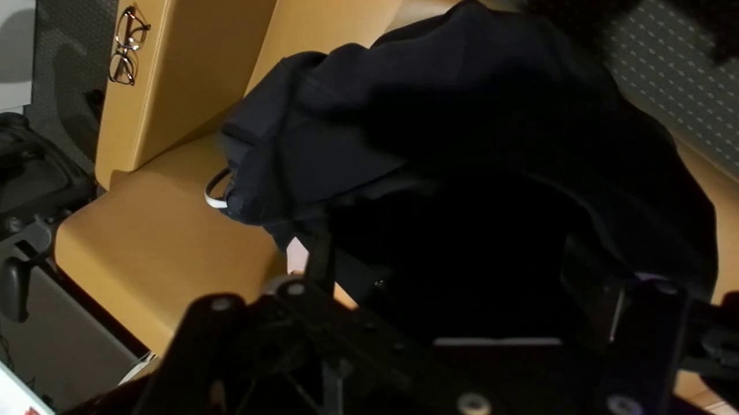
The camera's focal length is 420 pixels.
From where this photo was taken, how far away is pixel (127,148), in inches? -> about 33 inches
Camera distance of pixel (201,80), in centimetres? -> about 85 centimetres
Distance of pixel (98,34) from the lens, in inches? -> about 68 inches
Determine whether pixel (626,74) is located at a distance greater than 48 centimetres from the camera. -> yes
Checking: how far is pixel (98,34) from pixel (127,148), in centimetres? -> about 122 centimetres
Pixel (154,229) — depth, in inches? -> about 31 inches
